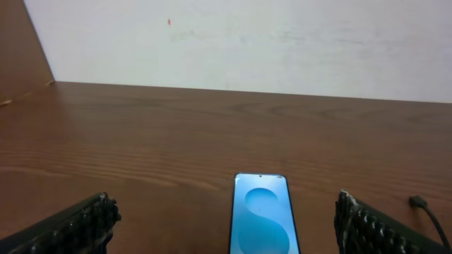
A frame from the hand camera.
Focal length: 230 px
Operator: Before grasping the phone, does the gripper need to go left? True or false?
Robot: False.
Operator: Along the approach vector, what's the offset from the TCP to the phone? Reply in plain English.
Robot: Roughly 12.0 centimetres ahead of the tips.
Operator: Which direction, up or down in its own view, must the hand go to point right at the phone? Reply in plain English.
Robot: Move the hand down.
